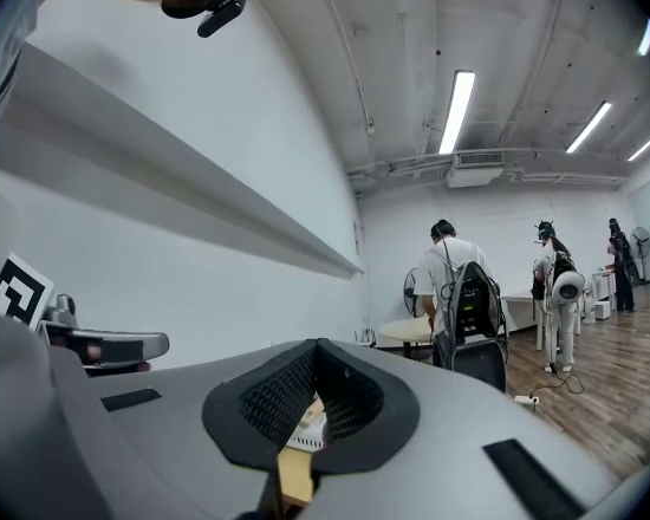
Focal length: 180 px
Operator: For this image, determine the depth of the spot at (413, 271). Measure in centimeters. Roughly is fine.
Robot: 276 centimeters
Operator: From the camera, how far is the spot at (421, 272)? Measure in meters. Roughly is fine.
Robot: 1.10 meters
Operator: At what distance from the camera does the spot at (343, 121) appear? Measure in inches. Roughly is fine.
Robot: 71 inches
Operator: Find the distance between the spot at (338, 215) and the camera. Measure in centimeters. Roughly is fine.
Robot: 173 centimeters
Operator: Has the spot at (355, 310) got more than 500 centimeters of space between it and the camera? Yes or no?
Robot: No
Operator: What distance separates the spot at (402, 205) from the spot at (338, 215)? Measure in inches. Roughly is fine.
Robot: 86 inches
